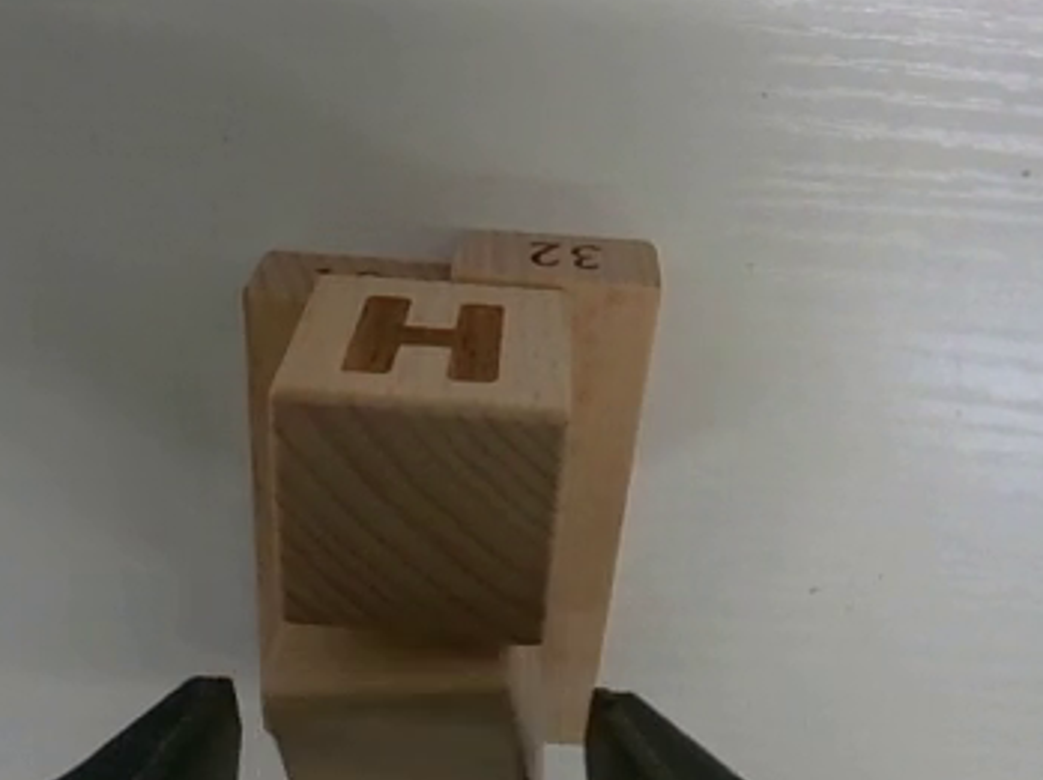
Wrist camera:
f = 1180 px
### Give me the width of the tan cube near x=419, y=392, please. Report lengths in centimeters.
2.9 cm

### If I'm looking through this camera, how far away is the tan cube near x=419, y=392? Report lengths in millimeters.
116 mm

